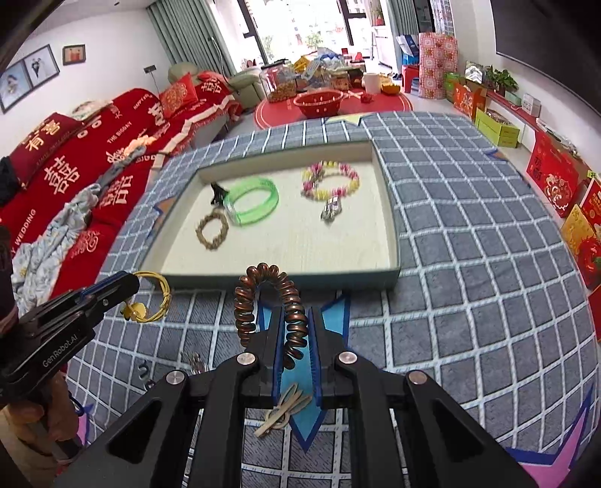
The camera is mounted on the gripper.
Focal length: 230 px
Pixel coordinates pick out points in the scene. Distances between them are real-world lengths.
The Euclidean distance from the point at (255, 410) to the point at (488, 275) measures 25 cm.
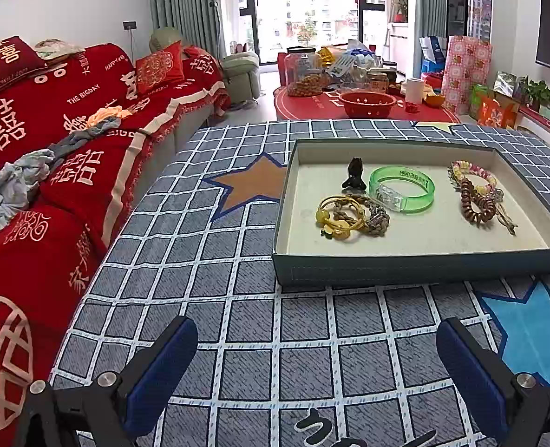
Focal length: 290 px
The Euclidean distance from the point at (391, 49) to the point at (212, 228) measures 468 cm.
